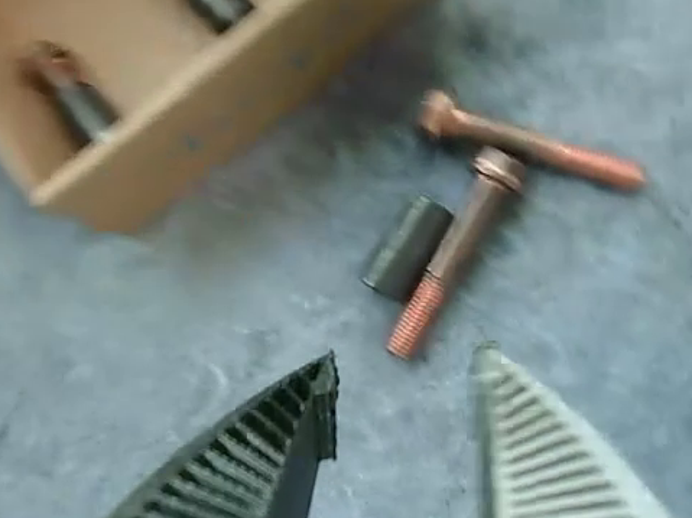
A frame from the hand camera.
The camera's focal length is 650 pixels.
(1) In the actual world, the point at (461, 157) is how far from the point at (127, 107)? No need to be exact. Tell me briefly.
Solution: Estimated: 13 centimetres.
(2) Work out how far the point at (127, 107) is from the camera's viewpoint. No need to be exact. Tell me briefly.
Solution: Depth: 26 centimetres.
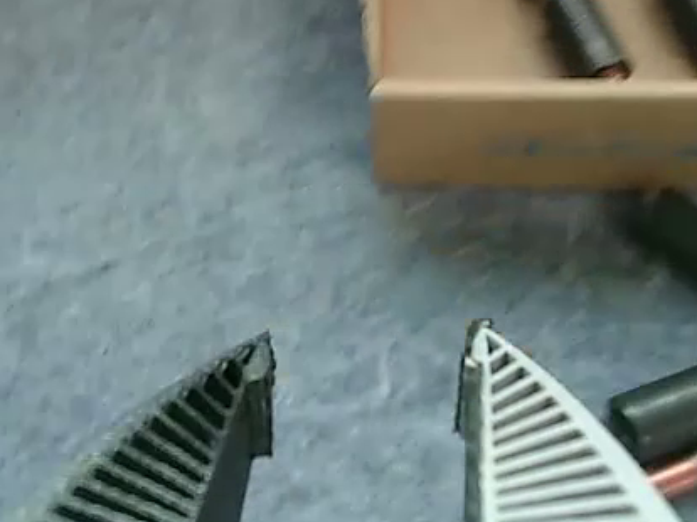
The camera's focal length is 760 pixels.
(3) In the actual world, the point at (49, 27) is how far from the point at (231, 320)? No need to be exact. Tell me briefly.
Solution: Estimated: 15 centimetres.
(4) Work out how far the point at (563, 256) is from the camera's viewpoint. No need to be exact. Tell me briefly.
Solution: Depth: 23 centimetres.
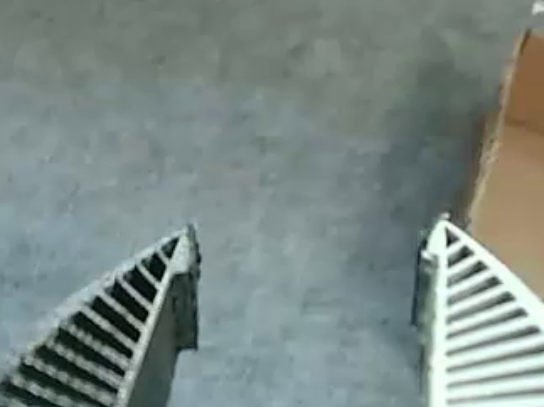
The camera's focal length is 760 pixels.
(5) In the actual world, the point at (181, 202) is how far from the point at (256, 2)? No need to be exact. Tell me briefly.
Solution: Estimated: 15 centimetres.
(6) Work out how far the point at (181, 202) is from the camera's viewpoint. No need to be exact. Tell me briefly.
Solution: Depth: 32 centimetres.
